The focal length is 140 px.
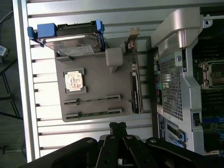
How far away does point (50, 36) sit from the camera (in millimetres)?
211

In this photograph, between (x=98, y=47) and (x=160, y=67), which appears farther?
(x=160, y=67)

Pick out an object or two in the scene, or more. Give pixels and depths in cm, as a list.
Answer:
- twin stick (95,112): 36.2 cm

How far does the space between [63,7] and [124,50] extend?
207mm

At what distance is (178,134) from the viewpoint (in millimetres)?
250

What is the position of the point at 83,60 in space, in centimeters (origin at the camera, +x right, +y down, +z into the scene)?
(-7.3, -6.5, 36.1)

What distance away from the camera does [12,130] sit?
1218 millimetres

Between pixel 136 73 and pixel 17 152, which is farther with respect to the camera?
pixel 17 152

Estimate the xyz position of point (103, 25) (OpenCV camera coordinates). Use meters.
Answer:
(-0.012, -0.094, 0.217)

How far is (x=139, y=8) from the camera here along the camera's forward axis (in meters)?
0.370

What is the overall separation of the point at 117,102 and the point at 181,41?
210mm

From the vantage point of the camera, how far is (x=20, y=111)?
3.932 ft

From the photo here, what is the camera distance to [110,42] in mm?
364

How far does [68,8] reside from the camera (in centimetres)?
36.9

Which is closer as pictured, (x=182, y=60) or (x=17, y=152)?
(x=182, y=60)

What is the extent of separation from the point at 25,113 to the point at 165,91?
0.365 meters

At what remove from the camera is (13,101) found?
1.167 metres

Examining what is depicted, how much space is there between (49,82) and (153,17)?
333 mm
